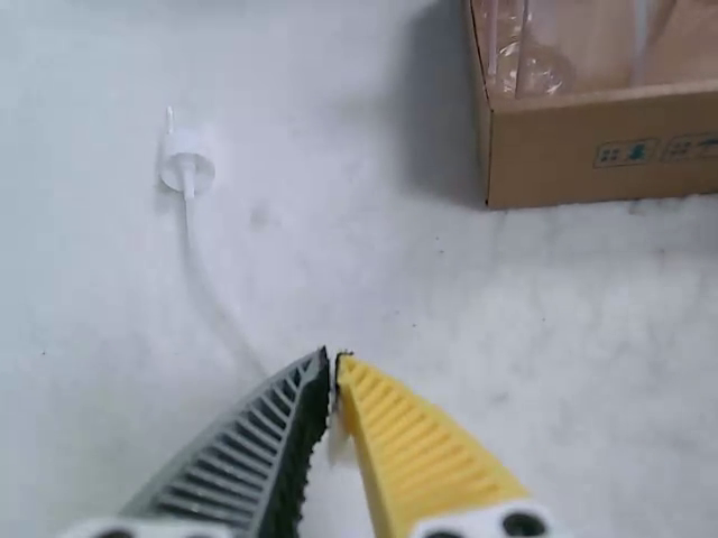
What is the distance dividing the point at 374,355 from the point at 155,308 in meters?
0.097

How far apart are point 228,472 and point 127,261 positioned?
16.7 centimetres

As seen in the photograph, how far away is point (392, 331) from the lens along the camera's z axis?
19.5 cm

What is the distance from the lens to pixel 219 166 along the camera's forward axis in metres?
0.252

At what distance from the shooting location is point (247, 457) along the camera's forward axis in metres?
0.095

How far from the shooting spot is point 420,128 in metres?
0.245

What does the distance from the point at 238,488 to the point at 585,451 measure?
0.123 metres

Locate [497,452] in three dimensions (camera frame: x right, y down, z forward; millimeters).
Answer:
(45, 60, 168)

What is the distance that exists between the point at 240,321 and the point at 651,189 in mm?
170

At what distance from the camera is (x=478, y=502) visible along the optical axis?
0.272ft

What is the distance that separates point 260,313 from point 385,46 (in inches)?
6.53

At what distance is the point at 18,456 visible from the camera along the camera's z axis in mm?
191

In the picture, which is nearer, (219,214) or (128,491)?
(128,491)

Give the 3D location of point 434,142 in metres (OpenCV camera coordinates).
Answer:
(0.035, -0.060, 0.238)

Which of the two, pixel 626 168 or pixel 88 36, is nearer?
pixel 626 168

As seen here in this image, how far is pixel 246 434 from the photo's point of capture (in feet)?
0.336

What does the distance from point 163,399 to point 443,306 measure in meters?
0.113

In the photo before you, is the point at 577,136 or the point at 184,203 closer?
the point at 577,136

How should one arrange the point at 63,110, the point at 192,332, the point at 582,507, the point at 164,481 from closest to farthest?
the point at 164,481, the point at 582,507, the point at 192,332, the point at 63,110

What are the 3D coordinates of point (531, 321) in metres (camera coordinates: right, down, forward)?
(0.064, 0.019, 0.189)

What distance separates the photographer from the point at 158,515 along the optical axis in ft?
0.266

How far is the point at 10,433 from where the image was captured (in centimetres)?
19.6

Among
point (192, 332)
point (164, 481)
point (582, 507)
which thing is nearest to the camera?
point (164, 481)
